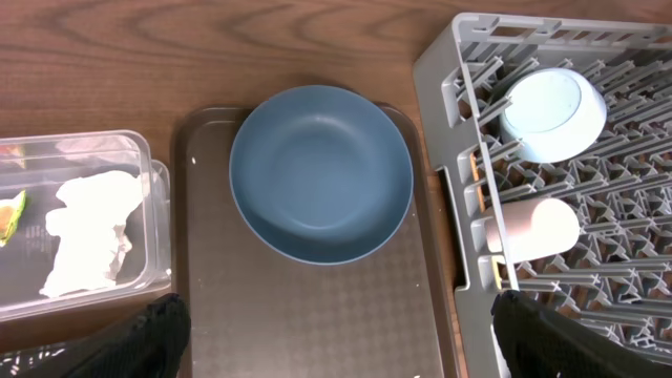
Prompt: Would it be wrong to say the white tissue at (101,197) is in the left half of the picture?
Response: No

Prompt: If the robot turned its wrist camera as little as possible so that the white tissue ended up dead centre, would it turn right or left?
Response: Left

